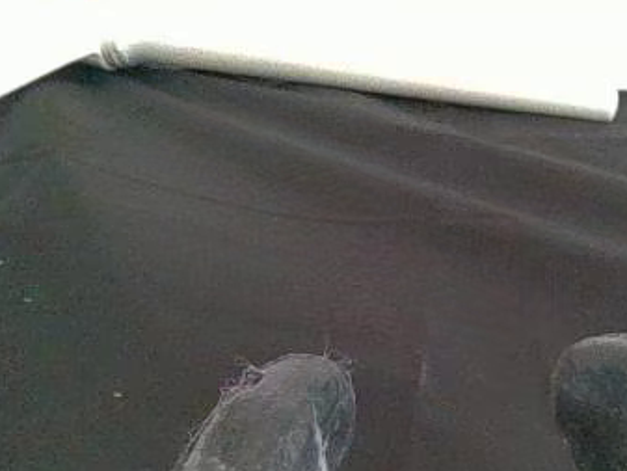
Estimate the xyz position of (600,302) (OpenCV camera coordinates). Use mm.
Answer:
(125, 29, 318)

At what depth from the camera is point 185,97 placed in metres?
0.536

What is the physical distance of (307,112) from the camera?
530 mm

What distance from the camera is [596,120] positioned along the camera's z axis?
0.570m

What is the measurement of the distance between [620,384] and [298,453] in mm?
35

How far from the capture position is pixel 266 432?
0.237 feet

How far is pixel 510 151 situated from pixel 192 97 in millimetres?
219

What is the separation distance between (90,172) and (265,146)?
0.332 ft

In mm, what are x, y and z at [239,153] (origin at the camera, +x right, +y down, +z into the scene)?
(-42, -47, 447)

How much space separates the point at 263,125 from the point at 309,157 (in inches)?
2.50

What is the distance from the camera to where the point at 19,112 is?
1.584ft

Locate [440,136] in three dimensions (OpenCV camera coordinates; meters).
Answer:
(0.085, -0.066, 0.505)

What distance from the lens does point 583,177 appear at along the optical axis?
0.452 metres

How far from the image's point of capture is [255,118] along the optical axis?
0.506m

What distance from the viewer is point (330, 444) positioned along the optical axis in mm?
82

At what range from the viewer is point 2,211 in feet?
1.183
